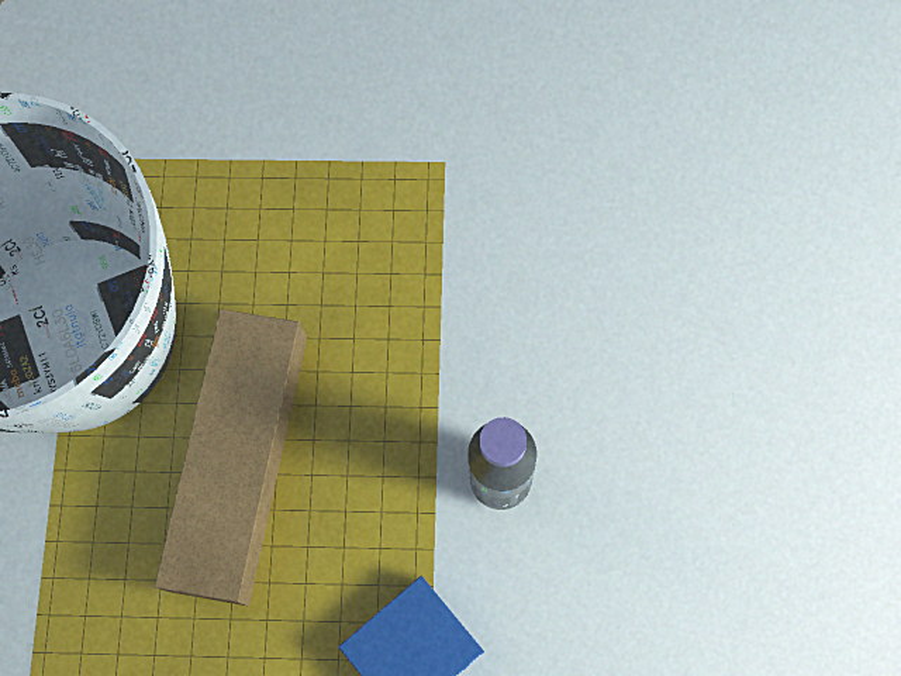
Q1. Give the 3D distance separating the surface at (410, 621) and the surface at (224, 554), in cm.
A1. about 14.1 centimeters

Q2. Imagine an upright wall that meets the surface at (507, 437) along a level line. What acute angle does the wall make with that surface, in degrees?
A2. about 90°

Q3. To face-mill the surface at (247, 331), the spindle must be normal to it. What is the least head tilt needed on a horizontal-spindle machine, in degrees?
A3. about 90°

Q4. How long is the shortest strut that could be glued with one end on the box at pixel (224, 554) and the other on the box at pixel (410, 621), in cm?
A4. about 7.5 centimeters

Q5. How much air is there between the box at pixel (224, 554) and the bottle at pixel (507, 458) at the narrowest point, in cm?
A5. about 14.4 centimeters

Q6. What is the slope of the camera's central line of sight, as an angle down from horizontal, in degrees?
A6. about 74°

